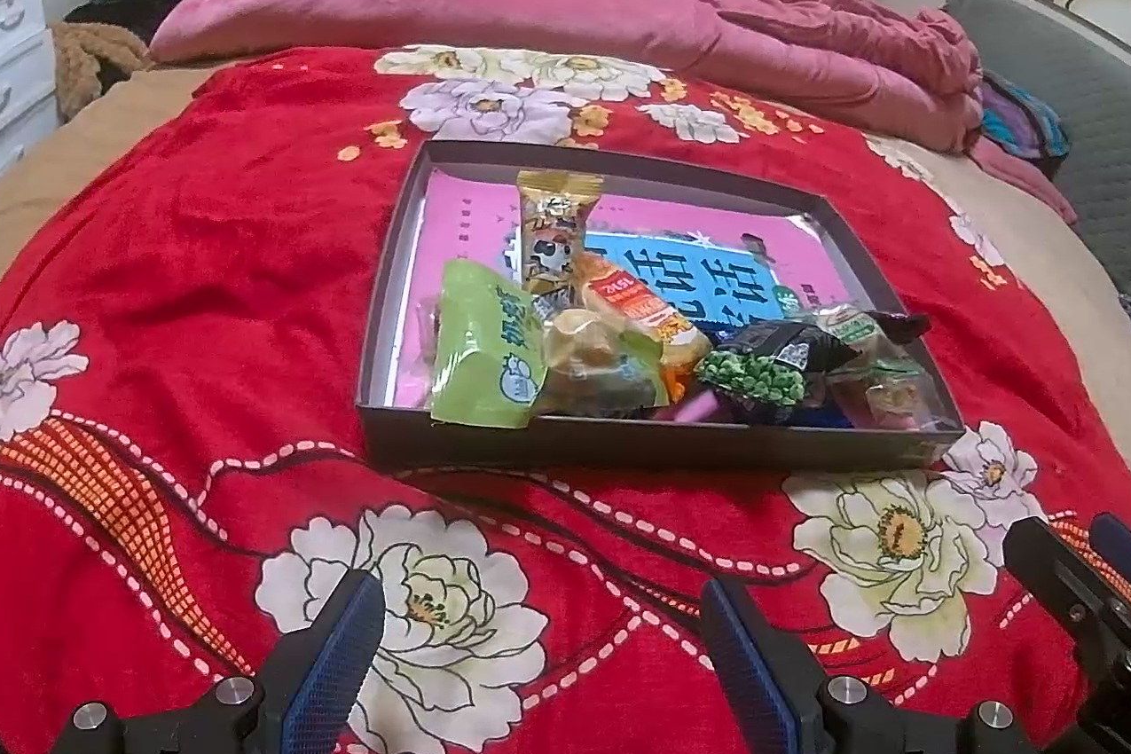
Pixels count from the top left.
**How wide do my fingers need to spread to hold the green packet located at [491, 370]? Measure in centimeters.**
Roughly 3.7 cm.

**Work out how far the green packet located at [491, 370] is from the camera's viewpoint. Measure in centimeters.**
I'd estimate 18.2 cm.

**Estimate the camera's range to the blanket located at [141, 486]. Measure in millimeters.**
Roughly 178 mm.

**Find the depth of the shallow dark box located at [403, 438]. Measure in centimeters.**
It's 20.6 cm away.

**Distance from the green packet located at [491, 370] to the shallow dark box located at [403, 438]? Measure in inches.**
The distance is about 2.0 in.

